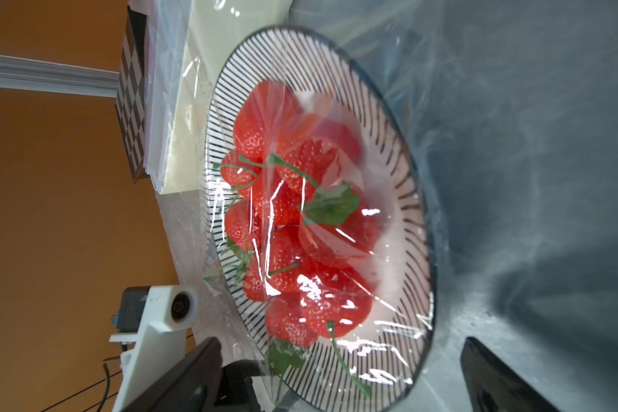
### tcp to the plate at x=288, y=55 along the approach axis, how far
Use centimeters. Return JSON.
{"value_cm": 7.0}

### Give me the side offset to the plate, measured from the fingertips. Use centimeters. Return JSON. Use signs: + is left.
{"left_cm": 2.6}

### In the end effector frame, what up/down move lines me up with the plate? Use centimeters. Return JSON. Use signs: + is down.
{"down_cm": -9.8}

